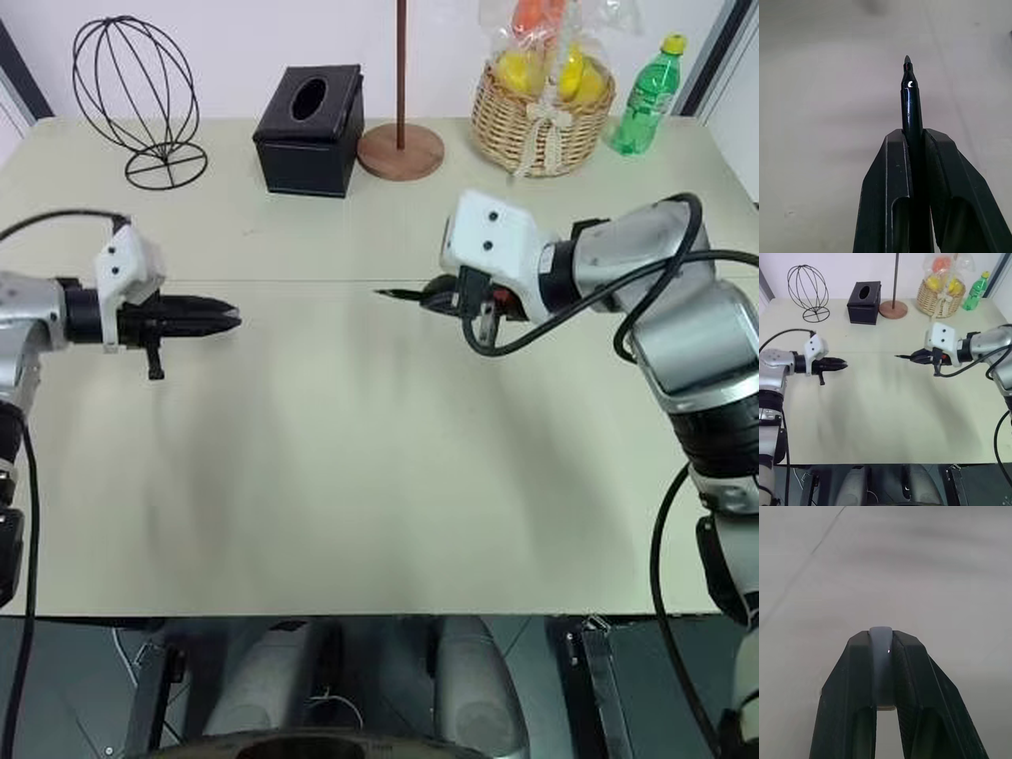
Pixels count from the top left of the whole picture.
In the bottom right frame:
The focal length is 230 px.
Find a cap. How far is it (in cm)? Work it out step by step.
Position in the image: (881, 666)
Edge pixels: (880, 627), (884, 710)
Apparent size = √((884 - 880)² + (710 - 627)²) = 83 px
Physical size ≈ 3.1 cm
Distance from the camera = focal length × physical size / apparent size = 230 × 3.1 / 83 = 8.6 cm
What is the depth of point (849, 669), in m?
0.067
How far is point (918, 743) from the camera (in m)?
0.064
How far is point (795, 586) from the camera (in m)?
0.221
